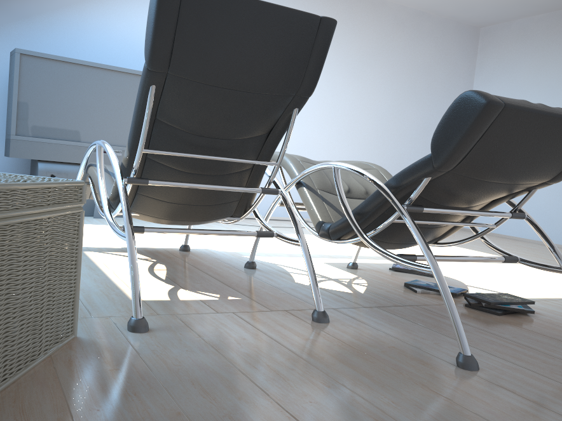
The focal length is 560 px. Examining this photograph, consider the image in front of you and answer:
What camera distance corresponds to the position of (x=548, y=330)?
2.56 m

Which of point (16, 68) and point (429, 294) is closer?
point (429, 294)

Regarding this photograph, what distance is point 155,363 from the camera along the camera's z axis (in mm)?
1658

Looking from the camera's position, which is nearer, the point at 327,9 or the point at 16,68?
the point at 16,68

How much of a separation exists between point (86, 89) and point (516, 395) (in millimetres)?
4691

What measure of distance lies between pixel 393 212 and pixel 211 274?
1.11m

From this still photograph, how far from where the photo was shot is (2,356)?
4.50 feet

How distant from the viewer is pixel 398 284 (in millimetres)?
3346

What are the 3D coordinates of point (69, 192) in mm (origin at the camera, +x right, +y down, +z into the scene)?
(-642, -54, 1706)

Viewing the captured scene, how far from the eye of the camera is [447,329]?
2406 millimetres

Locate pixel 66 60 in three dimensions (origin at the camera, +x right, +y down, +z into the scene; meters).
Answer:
(-1.95, -1.36, 5.13)

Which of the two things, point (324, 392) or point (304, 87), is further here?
point (304, 87)

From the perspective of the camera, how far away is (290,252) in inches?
168

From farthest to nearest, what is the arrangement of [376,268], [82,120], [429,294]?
1. [82,120]
2. [376,268]
3. [429,294]

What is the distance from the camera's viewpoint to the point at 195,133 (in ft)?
7.80

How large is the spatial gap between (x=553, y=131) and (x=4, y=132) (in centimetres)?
495

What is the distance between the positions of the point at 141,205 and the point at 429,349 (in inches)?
55.3

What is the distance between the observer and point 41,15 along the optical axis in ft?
17.9

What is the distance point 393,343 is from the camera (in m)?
2.11

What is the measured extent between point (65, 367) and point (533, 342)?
1.81m

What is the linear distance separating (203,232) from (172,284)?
0.40 meters

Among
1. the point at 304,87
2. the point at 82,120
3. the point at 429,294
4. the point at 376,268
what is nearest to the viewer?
the point at 304,87

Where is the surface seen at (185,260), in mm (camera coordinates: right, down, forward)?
(-588, 307, 3478)
